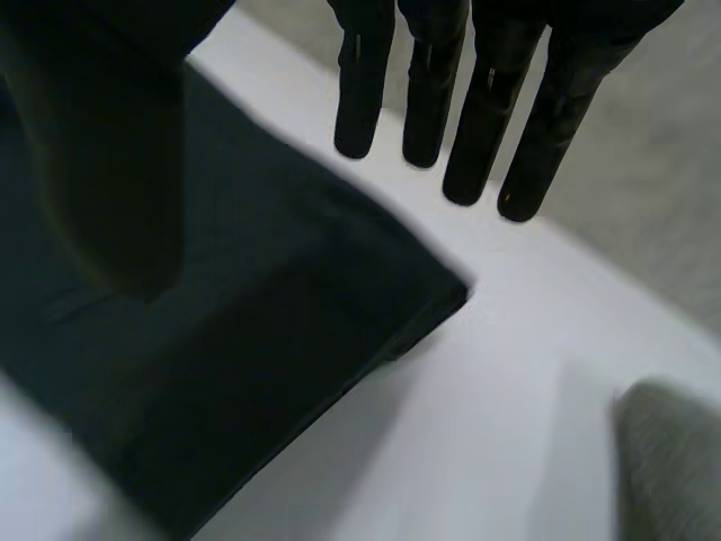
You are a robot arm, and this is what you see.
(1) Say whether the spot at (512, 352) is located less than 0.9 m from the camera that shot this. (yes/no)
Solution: Yes.
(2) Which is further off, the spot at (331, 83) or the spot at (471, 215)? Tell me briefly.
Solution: the spot at (331, 83)
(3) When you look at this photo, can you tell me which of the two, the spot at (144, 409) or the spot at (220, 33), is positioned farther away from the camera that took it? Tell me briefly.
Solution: The spot at (220, 33), by depth.
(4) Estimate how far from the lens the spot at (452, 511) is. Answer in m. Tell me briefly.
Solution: Somewhere near 0.227 m.
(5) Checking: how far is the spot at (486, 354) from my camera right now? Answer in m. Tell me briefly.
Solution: The spot at (486, 354) sits about 0.336 m away.
